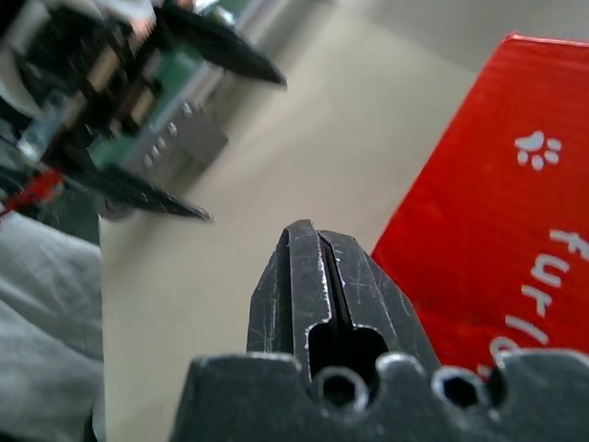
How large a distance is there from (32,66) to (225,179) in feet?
0.555

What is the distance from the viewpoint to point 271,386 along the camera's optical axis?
0.168 ft

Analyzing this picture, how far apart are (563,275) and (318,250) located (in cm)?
6.7

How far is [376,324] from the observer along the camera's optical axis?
0.061 m

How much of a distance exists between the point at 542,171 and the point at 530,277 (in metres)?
0.031

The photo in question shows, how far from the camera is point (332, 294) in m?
0.067

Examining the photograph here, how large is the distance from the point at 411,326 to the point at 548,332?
5.3 centimetres

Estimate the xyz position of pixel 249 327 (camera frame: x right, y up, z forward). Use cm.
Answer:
(-0.7, -1.9, 6.5)

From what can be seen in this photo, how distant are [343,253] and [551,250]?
0.199ft

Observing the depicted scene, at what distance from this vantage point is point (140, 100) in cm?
18.5

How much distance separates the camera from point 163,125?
30.7 cm

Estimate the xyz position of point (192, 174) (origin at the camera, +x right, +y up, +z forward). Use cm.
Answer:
(-9.2, 4.3, 34.3)

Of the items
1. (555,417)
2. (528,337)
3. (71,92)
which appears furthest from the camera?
(71,92)

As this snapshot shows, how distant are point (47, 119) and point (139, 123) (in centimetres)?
5.0

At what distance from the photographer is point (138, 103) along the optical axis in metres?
0.183

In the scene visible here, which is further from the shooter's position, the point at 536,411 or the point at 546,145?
the point at 546,145

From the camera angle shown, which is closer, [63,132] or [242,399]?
[242,399]

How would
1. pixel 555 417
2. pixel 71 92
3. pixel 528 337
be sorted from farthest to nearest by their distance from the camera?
pixel 71 92 > pixel 528 337 > pixel 555 417

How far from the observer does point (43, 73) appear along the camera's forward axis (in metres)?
0.148

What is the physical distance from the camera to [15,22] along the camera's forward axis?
0.154 meters

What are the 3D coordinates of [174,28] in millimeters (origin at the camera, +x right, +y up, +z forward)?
(-61, 102, 191)

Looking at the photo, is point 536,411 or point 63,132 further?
point 63,132

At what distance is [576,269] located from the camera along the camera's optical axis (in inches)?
3.64
